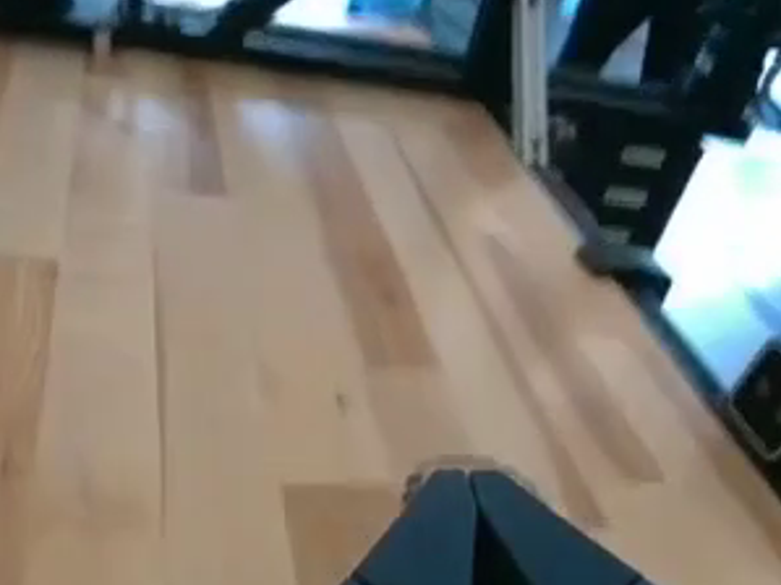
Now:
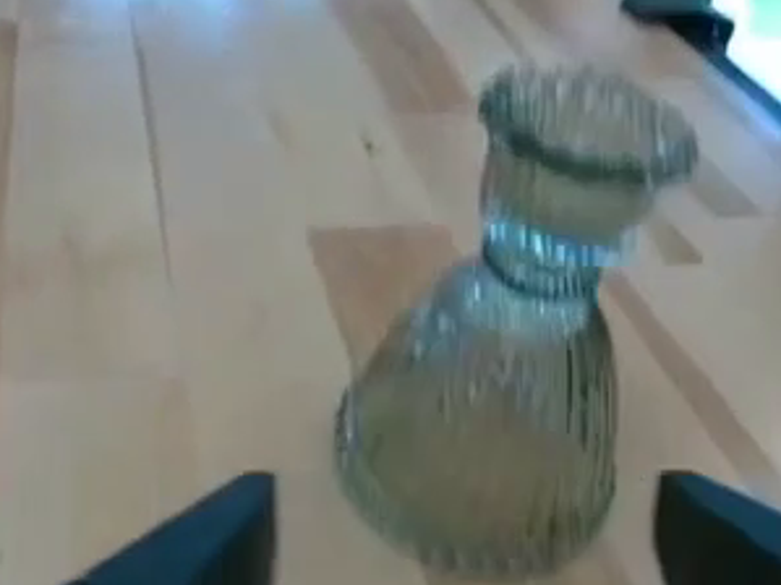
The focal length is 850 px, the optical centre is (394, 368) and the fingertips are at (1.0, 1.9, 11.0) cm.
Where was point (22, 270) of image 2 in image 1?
[46, 517]
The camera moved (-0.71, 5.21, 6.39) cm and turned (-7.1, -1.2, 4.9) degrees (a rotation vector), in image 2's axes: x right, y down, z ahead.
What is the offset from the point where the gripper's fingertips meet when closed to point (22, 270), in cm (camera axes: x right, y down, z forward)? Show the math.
Same point in image 1: (46, 517)
Lens distortion: small
Without the rotation = (46, 517) rotated by (7.1, 1.2, -4.9) degrees = (81, 437)
Shift in y = 437 - 270 = 167 px
Pixels from centre = 437 - 368 = 69 px
Depth = (focal length * move down - pixels from centre * move ahead) / shift = (850 * 5.21 - 69 * 6.39) / 167 = (4428.5 - 440.91) / 167 = 3987.59 / 167 = 23.9 cm
Right of the camera = (x - centre x) * depth / focal length = (22 - 394) * 23.9 / 850 = -10.5 cm
Down from the camera = (y - centre y) * depth / focal length = (270 - 368) * 23.9 / 850 = -2.8 cm
Offset = (right, down, depth) - fingertips = (-10.5, -2.8, 23.9) - (1.0, 1.9, 11.0) = (-11.5, -4.7, 12.9) cm
Between the fingers? no
